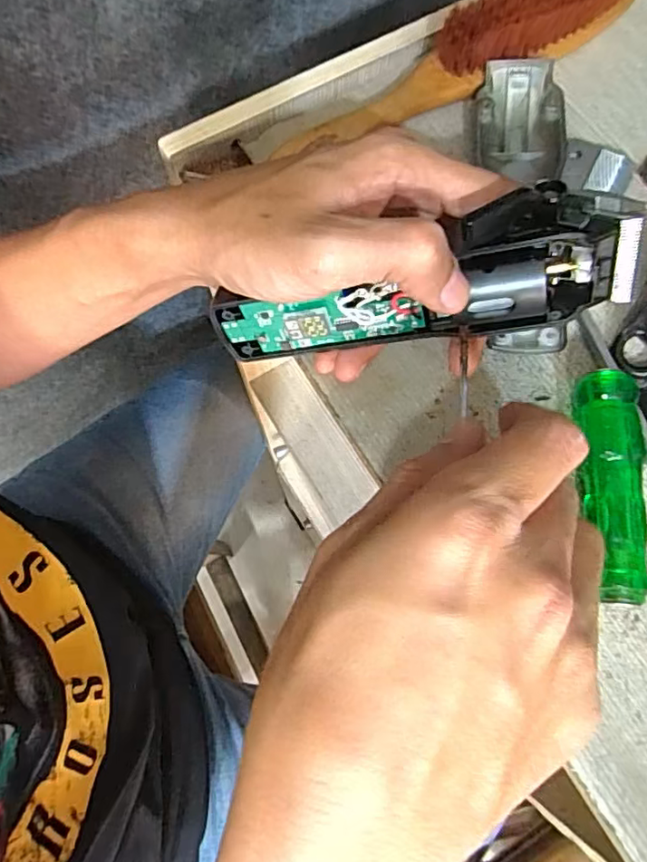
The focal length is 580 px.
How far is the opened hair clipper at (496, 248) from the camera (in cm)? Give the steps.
Edges: (230, 352), (644, 218)
Actual size ≈ 17.5 cm
Size in pixels = √((644 − 230)² + (352 − 218)²) = 435 px
Distance from the camera = focal length × actual size / size in pixels = 580 × 17.5 / 435 = 23.3 cm
